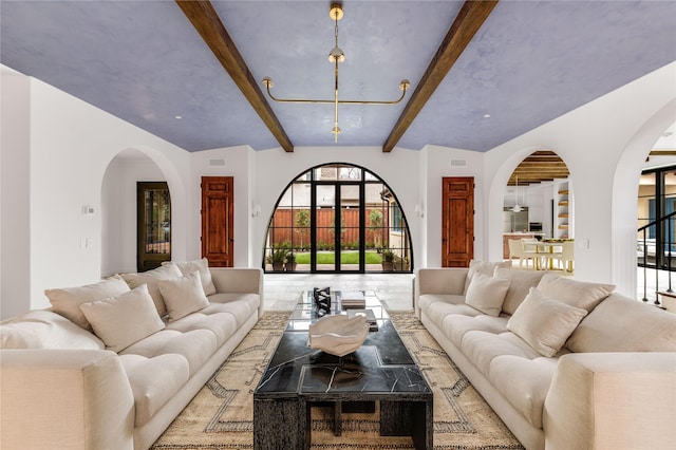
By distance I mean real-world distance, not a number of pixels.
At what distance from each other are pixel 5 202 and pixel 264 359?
2963mm

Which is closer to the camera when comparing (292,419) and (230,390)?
(292,419)

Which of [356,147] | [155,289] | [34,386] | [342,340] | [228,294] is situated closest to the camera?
[34,386]

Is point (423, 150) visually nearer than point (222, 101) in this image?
No

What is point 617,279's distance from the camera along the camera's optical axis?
3.53m

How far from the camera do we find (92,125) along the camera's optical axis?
3959 mm

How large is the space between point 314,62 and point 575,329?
3.23 metres

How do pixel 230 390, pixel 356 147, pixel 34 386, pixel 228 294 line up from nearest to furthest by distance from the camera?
pixel 34 386 < pixel 230 390 < pixel 228 294 < pixel 356 147

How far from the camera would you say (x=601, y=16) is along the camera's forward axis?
2395 millimetres

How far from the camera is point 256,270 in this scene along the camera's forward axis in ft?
13.3

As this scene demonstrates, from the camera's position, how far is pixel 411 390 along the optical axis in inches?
65.8

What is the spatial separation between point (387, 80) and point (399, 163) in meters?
3.38

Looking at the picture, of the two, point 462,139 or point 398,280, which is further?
point 398,280

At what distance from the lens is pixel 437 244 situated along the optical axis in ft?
21.0

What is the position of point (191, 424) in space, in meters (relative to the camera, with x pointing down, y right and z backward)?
(1.28, -0.94, -2.05)

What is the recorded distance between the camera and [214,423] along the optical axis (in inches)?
81.4

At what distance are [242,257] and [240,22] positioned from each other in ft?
15.0

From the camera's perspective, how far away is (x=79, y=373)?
1400 millimetres

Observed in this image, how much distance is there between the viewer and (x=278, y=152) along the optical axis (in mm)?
7000

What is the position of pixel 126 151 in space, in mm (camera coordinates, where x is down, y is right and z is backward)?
(-1521, -4387, -6613)

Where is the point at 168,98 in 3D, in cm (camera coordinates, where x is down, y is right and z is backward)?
(-158, -212, -398)

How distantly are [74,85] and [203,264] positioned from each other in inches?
93.0

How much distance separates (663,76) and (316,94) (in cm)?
348
